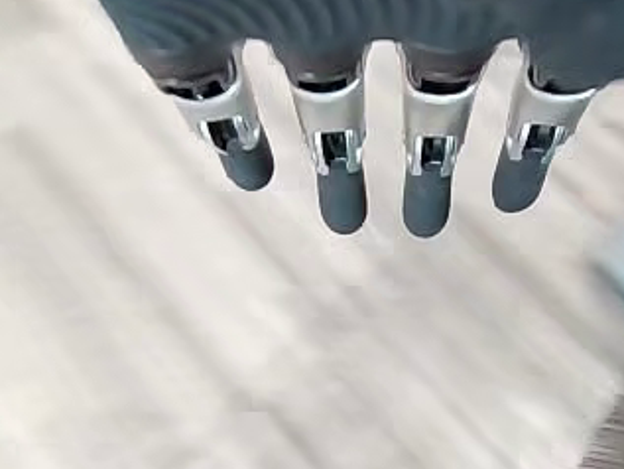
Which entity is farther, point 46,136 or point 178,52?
point 46,136

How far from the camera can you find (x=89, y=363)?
57.1 cm

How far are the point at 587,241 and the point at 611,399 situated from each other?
0.561 feet

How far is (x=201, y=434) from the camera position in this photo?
541 millimetres

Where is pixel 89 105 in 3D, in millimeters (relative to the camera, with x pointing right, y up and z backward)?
(-220, 126, -696)

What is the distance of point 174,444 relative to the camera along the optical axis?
1.763ft

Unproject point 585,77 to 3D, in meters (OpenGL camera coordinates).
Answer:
(0.050, 0.029, -0.111)

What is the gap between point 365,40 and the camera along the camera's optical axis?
0.129m

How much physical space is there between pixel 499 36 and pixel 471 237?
1.721 ft

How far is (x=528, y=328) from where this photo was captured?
58.1cm

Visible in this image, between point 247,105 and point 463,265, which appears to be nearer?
point 247,105

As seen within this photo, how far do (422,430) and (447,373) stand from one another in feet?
0.198

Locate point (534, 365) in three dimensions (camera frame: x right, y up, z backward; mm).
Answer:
(215, -126, -563)

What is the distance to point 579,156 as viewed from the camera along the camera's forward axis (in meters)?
0.674

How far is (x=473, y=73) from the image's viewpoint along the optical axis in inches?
6.01

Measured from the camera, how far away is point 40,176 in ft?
2.156

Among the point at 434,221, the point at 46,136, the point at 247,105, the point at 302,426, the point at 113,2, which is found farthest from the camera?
the point at 46,136

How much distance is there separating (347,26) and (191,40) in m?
0.031

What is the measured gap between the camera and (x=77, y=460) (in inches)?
21.04

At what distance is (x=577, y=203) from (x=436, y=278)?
18.6 centimetres

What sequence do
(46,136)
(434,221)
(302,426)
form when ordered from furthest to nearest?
(46,136)
(302,426)
(434,221)
